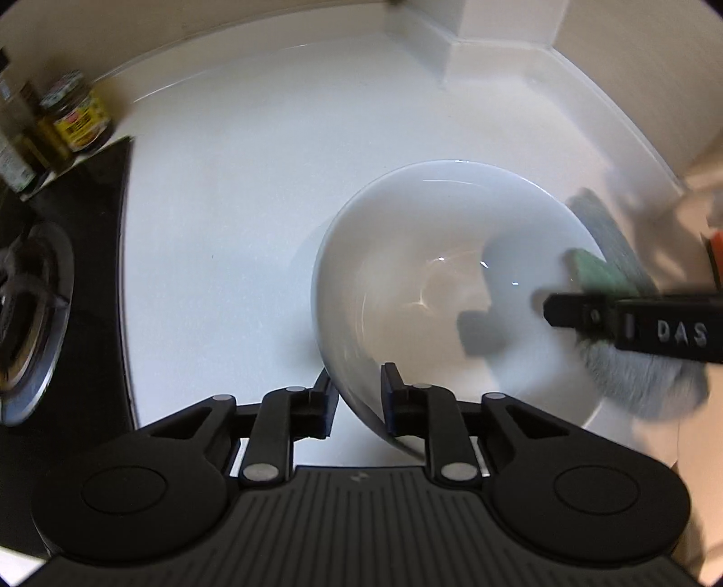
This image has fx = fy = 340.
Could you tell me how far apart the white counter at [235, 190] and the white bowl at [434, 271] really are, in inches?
6 inches
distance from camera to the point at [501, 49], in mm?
270 millimeters
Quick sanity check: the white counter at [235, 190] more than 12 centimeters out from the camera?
Yes
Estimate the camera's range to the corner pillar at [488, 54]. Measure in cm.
28 centimeters
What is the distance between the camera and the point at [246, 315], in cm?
20 centimeters
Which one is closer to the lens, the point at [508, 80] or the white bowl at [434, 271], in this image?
The white bowl at [434, 271]
